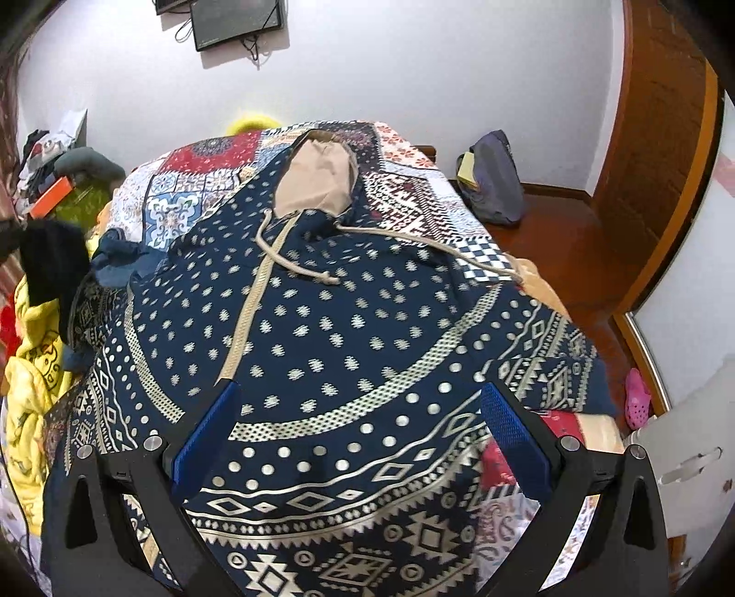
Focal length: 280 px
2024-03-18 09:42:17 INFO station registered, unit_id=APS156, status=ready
> What depth does the camera see the patchwork bedspread near (x=413, y=193) at? [centimeters] Leave out the unit.
46.8
> The grey bag near (x=494, y=183) is how far from pixel (x=148, y=193)? [centimeters] Leave out the unit.
133.0
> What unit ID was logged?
APS156
> Does the grey bag near (x=494, y=183) appear closer to the camera than the large navy hooded garment near (x=331, y=321) in this picture?
no
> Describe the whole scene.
A patterned navy hooded garment lies spread out on a patchwork cover in a room with pale walls and a reddish-brown floor. Piled fabrics, including a bright yellow one, are on the left, while a grey bag, a brown door and a pink shoe are on the right. Two gripper jaws with blue pads reach in from the bottom.
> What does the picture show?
A navy hooded garment with pale geometric patterns is spread over a patchwork-covered surface, with two black and blue gripper jaws in front of it.
